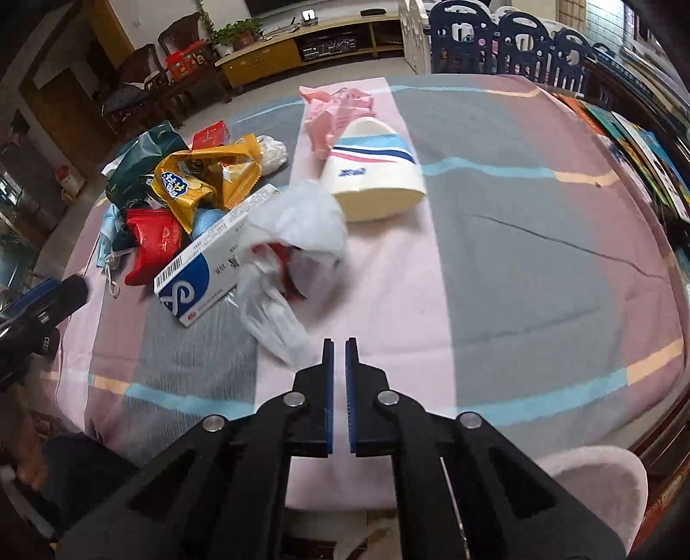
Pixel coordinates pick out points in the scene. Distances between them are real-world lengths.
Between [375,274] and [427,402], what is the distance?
93 mm

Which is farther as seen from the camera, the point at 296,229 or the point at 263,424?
the point at 296,229

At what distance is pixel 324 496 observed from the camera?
124 millimetres

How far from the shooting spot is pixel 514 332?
0.145m

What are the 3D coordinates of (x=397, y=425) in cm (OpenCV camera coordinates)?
(1.6, 4.2, 6.7)

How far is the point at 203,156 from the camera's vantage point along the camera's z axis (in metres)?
0.204

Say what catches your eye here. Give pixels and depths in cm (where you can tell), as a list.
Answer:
- cream pouch (370, 176): 18.3 cm
- crumpled white plastic bag (284, 258): 15.1 cm
- navy playpen fence (509, 38)
- dark green bag (142, 159): 29.6 cm
- yellow snack bag (200, 185): 21.0 cm
- red wrapper (155, 245): 21.1 cm

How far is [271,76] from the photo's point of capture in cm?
169.5

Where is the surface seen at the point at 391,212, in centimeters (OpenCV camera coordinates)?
(3.7, -5.0, 19.3)

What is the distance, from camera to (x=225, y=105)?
1.695m

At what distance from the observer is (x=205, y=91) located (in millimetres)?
1858

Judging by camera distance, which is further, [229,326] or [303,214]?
[229,326]

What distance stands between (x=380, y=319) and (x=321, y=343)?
42 millimetres

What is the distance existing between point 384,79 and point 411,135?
0.654 feet

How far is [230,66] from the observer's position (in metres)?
1.449

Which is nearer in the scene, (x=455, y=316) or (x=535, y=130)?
(x=455, y=316)

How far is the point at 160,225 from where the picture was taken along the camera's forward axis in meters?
0.221

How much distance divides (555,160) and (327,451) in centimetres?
33.3
